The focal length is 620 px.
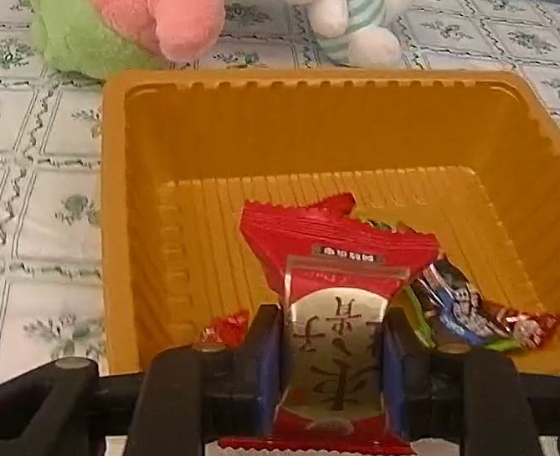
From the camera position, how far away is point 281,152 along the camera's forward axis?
1.272 feet

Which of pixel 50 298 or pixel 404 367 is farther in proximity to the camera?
pixel 50 298

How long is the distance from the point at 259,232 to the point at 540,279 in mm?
265

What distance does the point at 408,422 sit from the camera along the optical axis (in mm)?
99

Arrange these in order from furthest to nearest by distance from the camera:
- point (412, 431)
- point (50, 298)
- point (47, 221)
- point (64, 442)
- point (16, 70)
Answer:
point (16, 70)
point (47, 221)
point (50, 298)
point (412, 431)
point (64, 442)

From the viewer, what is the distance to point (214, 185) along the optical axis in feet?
1.27

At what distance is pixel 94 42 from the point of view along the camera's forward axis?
1.308 feet

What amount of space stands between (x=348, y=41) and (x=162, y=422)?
0.44 m

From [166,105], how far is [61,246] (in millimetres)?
101

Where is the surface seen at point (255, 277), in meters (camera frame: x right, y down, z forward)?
(-0.014, 0.027, 0.344)

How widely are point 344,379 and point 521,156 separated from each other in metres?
0.29

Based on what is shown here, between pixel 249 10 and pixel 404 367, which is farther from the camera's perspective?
pixel 249 10

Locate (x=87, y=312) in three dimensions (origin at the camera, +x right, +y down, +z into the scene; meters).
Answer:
(-0.102, 0.046, 0.320)

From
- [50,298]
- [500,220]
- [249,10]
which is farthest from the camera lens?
[249,10]

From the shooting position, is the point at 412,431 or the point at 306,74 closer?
the point at 412,431

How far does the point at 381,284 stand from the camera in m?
0.14

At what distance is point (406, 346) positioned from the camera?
11.5 centimetres

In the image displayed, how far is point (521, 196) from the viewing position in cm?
38.1

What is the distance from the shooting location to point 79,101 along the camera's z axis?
17.00 inches

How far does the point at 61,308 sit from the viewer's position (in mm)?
319

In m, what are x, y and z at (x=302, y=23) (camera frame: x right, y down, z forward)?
(0.019, -0.186, 0.552)

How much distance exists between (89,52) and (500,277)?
1.013ft

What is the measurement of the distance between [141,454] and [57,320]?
0.26 metres
